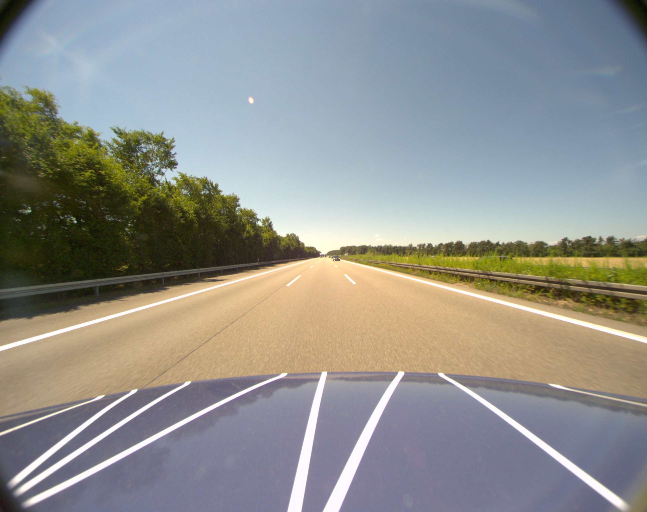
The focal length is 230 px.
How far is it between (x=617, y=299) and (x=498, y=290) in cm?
349

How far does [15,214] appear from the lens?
345 inches

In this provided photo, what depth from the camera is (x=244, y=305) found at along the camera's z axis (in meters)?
7.95

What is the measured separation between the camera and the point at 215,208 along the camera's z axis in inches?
991

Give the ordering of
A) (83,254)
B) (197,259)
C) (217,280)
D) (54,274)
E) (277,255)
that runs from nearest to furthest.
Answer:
(54,274) < (83,254) < (217,280) < (197,259) < (277,255)

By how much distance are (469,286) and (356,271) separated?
38.5 ft

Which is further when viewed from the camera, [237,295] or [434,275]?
[434,275]

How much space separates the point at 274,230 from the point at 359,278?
49.2 metres

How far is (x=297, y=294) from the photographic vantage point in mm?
9742

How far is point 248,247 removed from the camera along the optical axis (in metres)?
35.0

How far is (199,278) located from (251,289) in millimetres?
8666

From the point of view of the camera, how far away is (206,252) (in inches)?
906

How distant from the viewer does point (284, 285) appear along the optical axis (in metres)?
12.9

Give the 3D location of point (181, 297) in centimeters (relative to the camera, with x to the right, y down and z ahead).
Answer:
(-621, 168, 983)

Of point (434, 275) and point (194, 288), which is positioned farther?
point (434, 275)

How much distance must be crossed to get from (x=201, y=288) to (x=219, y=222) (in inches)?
572

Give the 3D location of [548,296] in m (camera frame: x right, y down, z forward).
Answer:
(7.43, 1.25, 7.54)

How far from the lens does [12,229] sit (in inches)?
341

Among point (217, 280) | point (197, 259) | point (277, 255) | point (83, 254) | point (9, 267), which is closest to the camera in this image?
point (9, 267)

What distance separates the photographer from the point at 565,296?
6.70 metres

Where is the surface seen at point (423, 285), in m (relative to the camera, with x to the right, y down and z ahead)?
(4.89, 1.33, 11.23)

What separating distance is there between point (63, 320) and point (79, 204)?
23.3 feet

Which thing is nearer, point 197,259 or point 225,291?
point 225,291
